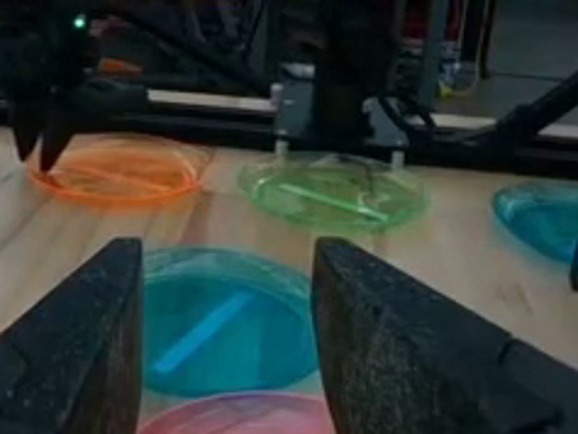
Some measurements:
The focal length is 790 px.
- Distance of the point at <467, 301> from the lens? A rough figure will do.
- approx. 21 in
- which of the point at <45, 140> and the point at <476, 427> does the camera see from farther away
- the point at <45, 140>
- Please determine how far apart the point at <349, 103> and the point at <571, 35> are. A rough figure will do.
- approx. 178 in
- depth from camera for the point at <318, 64>
A rough figure will do.
- approx. 29 in
- How far away from the viewer does the point at <349, 103> sit? A rough figure will do.
- approx. 29 in
- How far is the point at <45, 140> away from the point at <213, 230>? A rough figure will do.
- approx. 6 in
- What's nearer the camera in this picture, the point at <571, 35> or the point at <213, 230>?
- the point at <213, 230>
- How distant is the point at <467, 301> from the point at <476, 427>? A rough figure will do.
- approx. 18 in
